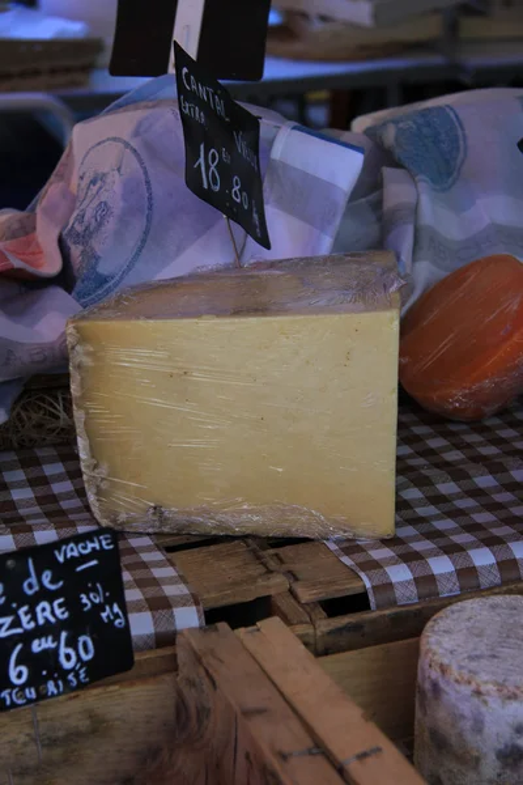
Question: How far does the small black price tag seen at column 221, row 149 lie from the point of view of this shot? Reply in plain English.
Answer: I'd say 42.6 inches.

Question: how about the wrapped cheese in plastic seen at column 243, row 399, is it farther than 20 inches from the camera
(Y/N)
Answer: Y.

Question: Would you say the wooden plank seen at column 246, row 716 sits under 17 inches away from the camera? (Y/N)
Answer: N.

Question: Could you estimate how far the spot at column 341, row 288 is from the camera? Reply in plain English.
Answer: 40.3 inches from the camera.

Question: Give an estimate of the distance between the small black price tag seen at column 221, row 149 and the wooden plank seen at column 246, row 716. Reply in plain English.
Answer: About 16.5 inches, straight-line.

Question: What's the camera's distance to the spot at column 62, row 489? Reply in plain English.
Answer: Roughly 43.2 inches from the viewpoint.

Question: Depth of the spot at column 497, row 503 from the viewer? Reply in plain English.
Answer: It's about 42.4 inches away.

